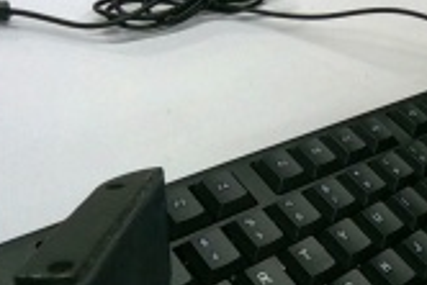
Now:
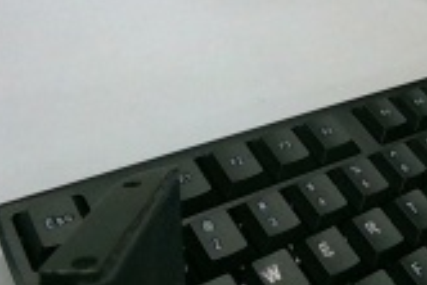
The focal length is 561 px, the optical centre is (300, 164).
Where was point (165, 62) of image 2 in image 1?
[72, 128]
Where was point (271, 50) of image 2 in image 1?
[180, 108]
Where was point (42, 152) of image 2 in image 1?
out of view
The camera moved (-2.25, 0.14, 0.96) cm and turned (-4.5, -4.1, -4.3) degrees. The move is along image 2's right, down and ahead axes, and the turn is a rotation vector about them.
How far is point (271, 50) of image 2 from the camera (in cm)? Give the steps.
In image 1: (180, 108)
Lens distortion: small
With the camera's turn undone = (180, 108) rotated by (4.5, 4.1, 4.3) degrees = (226, 57)
Parallax in x = 226 - 271 = -45 px
Pixels from centre = 226 - 300 = -74 px
Depth = (focal length * move right - pixels from centre * move ahead) / parallax = (561 * (-2.25) - (-74) * 0.96) / (-45) = (-1262.25 - (-71.04)) / (-45) = -1191.21 / (-45) = 26.5 cm
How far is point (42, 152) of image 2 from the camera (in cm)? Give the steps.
In image 1: out of view, so can't triangulate
Depth by eye: about 19.0 cm
